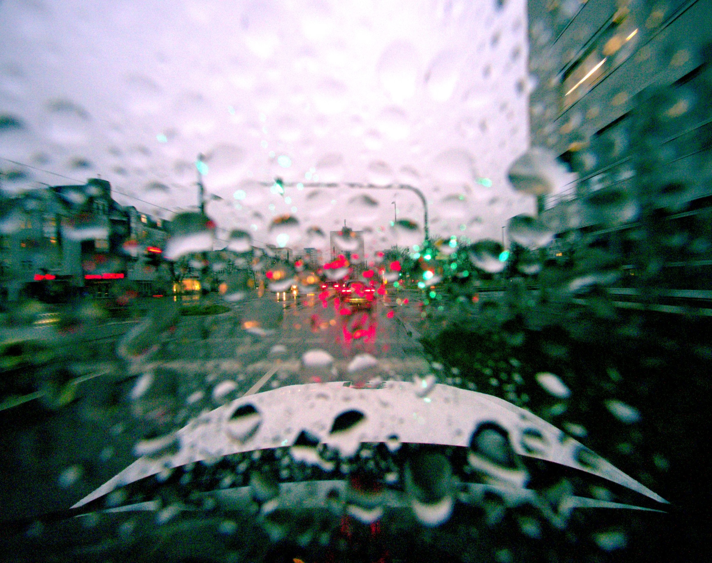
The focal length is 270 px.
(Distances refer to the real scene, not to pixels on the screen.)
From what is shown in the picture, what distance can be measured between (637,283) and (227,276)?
8093cm

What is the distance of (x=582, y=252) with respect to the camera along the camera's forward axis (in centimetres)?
1158

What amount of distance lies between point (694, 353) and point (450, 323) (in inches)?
203

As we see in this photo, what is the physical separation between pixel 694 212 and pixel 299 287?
41.4 meters

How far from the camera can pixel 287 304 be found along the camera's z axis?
4633 cm

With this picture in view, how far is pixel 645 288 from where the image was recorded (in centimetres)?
879

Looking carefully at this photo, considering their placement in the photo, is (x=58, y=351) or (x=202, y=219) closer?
(x=58, y=351)

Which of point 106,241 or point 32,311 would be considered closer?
point 32,311

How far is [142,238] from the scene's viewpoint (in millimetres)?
52442

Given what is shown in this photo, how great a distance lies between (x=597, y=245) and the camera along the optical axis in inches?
443

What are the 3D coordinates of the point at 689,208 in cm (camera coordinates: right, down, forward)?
(1043, -225, 847)

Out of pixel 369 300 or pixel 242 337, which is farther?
pixel 369 300

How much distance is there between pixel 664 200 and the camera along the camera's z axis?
8.30 m

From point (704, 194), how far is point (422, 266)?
7971 mm

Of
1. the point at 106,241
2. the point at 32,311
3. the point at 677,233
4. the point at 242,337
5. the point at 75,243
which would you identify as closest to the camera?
the point at 32,311

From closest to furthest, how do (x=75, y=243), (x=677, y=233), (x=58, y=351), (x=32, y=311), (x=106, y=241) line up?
(x=32, y=311) < (x=58, y=351) < (x=677, y=233) < (x=75, y=243) < (x=106, y=241)

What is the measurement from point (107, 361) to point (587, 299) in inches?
615

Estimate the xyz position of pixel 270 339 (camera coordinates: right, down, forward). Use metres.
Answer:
(-2.46, 1.59, 7.22)

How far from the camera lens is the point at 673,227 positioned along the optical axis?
8.54m

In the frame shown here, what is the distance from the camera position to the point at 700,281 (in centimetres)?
762

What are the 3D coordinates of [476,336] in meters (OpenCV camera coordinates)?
(2.57, 1.24, 5.93)

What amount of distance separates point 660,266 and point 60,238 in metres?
64.9

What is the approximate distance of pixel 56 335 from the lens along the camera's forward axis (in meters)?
4.41
